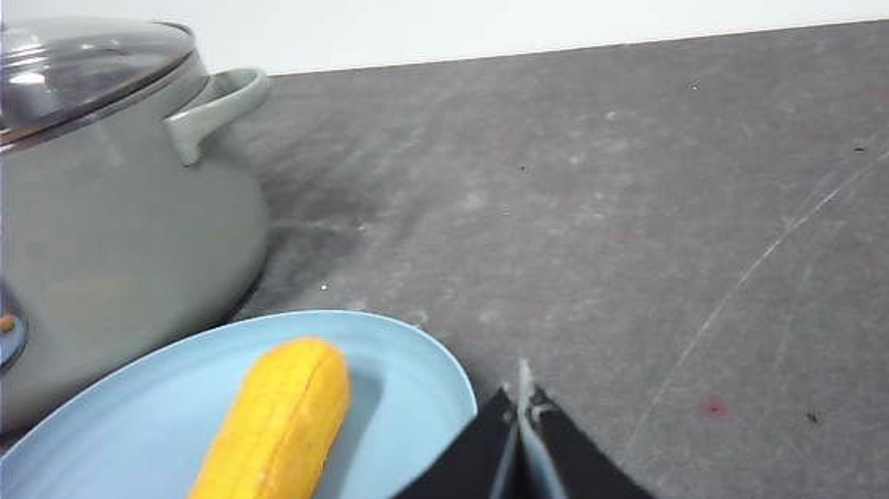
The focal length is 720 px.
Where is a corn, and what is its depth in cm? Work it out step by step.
Pixel: (274, 436)
Endpoints: (220, 428), (322, 471)
Span in pixels = √((322 − 220)² + (471 − 428)²) = 111 px
Physical span ≈ 4.2 cm
Depth = focal length × physical span / span in pixels = 720 × 4.2 / 111 = 27.2 cm
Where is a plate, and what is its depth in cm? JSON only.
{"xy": [96, 442], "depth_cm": 31.4}
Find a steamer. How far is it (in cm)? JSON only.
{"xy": [113, 228], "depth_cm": 31.7}
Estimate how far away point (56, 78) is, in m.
0.443
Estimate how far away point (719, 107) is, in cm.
55.3
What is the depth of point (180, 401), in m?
0.334
